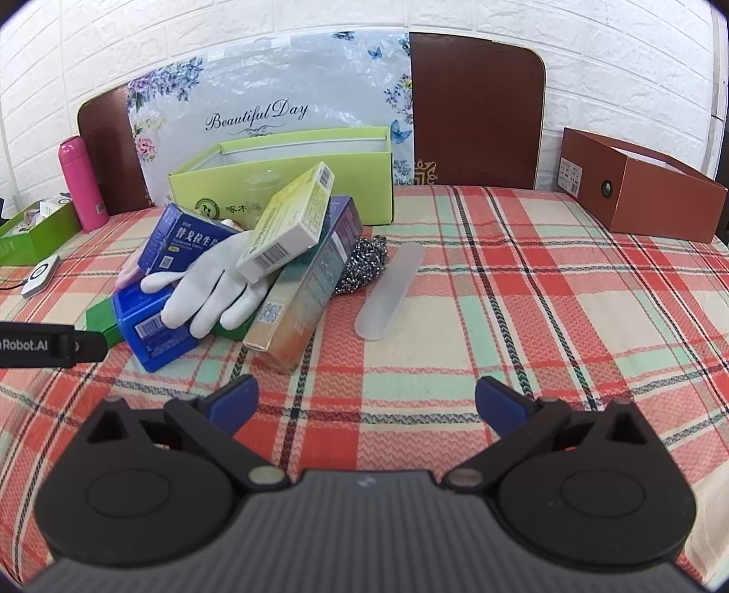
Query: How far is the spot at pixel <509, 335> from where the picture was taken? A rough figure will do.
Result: Around 25 cm
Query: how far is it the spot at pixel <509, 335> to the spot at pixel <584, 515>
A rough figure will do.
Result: Around 23 cm
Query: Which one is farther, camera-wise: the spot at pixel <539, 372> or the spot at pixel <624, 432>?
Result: The spot at pixel <539, 372>
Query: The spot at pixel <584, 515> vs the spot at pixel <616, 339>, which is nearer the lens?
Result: The spot at pixel <584, 515>
